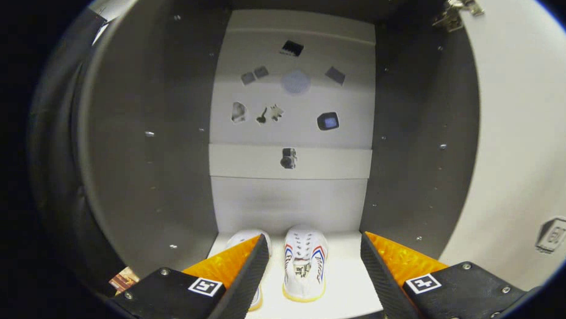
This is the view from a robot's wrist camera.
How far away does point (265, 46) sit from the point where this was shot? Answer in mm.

About 361 mm

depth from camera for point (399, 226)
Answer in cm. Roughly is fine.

About 27 cm

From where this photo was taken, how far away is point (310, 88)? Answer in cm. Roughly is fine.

About 38 cm

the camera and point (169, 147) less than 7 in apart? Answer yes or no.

No

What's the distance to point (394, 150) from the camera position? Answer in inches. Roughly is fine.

About 12 in

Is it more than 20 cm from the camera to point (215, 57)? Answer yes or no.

Yes

